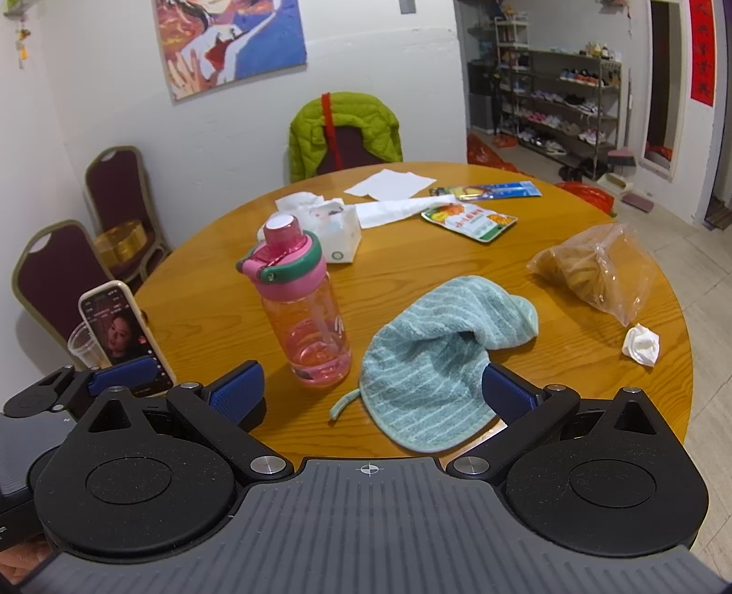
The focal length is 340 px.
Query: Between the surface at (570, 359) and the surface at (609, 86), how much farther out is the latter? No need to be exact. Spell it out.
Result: one hundred forty-five centimetres
